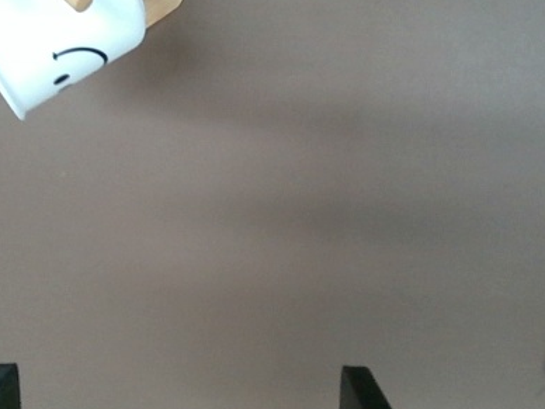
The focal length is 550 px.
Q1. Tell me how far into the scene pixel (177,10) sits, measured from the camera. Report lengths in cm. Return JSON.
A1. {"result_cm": 53.3}

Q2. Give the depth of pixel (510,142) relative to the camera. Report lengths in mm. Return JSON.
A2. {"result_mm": 624}

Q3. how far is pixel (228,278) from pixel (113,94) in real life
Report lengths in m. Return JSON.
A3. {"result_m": 0.237}

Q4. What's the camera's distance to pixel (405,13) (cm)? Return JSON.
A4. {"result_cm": 57.1}

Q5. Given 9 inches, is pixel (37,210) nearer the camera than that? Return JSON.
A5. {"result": false}

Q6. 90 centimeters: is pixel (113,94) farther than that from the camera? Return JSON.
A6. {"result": false}

